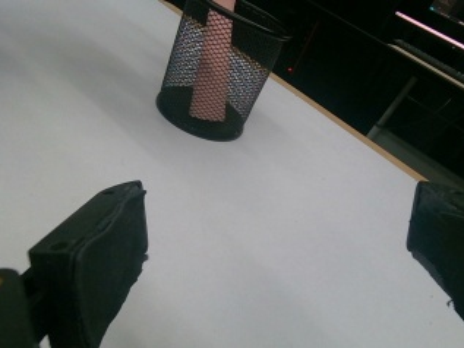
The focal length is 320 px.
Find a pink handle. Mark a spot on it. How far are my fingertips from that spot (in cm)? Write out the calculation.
Where the fingertips would meet: at (276, 194), depth ≈ 11.2 cm
Pink handle: at (210, 66), depth ≈ 23.6 cm
Forward = object depth - fingertip depth = 23.6 - 11.2 = 12.4 cm
Right of the fingertips ≈ -3.9 cm
Down from the fingertips ≈ -8.7 cm
Straight-line distance = √(forward² + right² + down²) = √(12.4² + (-3.9)² + (-8.7)²) = 15.6 cm
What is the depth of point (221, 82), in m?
0.243
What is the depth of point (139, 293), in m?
0.142
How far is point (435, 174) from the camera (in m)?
1.559
